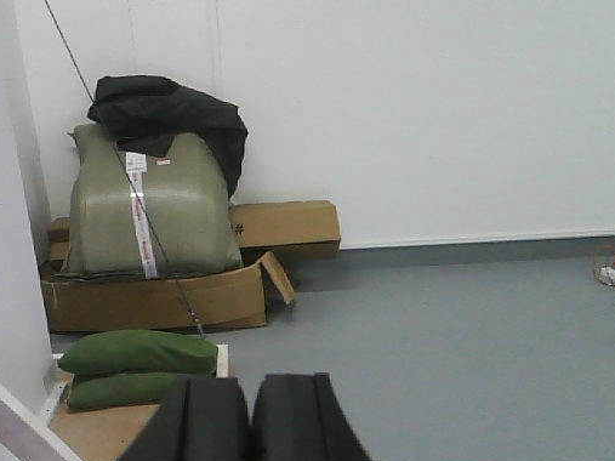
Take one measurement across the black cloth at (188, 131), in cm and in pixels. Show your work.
Real size ≈ 60.6 cm
Opposite edges: (95, 92), (244, 155)
Apparent size = sqrt((244 - 95)^2 + (155 - 92)^2) = 162 px
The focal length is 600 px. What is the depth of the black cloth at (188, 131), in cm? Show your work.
Depth = focal length * real size / apparent size = 600 * 60.6 / 162 = 224.4 cm
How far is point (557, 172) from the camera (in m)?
2.622
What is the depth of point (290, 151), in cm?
257.4
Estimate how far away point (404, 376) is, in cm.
186.4
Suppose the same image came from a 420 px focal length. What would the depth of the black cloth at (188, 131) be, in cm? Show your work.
Depth = focal length * real size / apparent size = 420 * 60.6 / 162 = 157.1 cm
